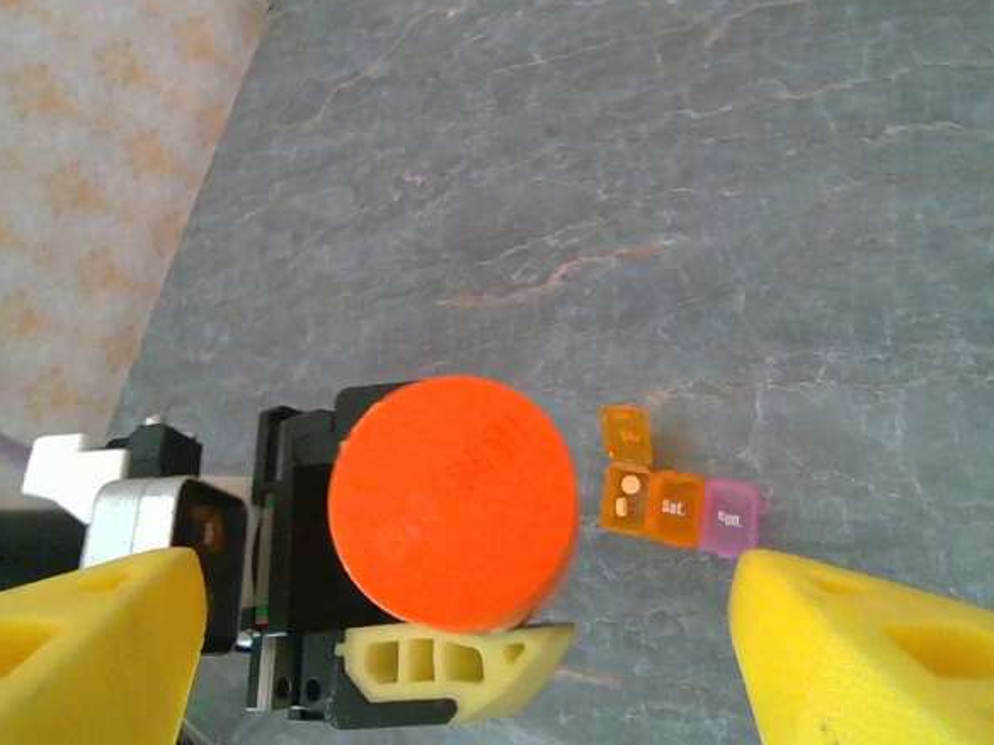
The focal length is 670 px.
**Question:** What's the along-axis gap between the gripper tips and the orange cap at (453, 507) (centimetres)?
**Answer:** 3.4 centimetres

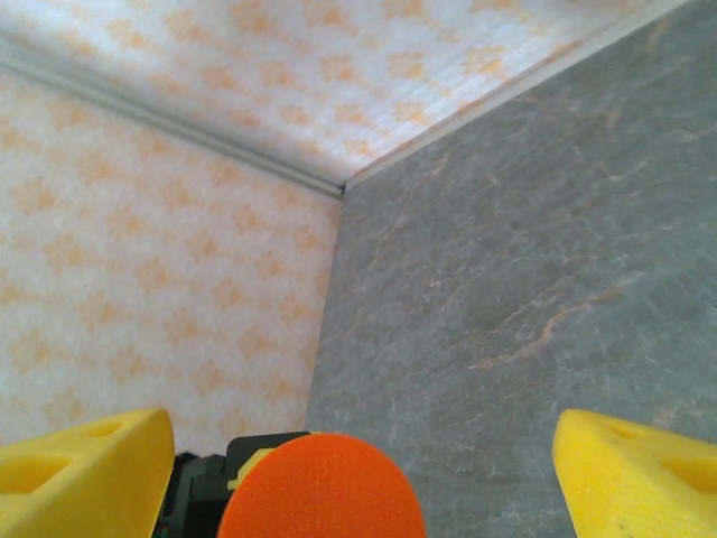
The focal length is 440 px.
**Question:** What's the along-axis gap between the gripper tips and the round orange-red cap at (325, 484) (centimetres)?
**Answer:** 0.6 centimetres

